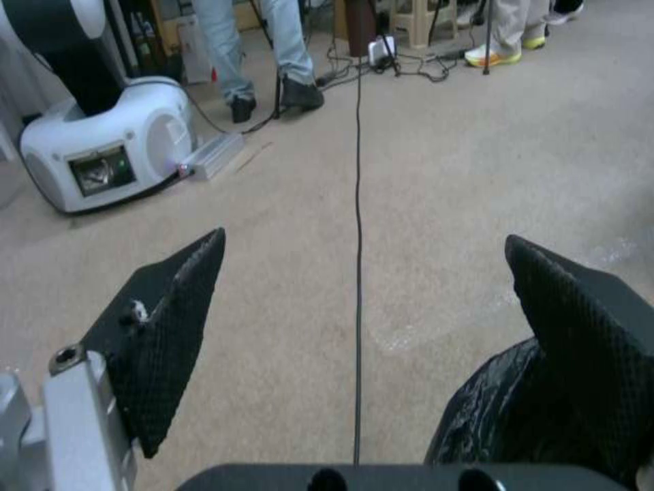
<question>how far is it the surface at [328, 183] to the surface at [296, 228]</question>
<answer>184 millimetres</answer>
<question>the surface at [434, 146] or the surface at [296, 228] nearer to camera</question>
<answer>The surface at [296, 228]</answer>
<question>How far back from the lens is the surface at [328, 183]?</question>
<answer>983 millimetres</answer>
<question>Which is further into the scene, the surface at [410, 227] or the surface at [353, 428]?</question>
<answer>The surface at [410, 227]</answer>
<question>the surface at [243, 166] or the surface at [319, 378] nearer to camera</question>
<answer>The surface at [319, 378]</answer>
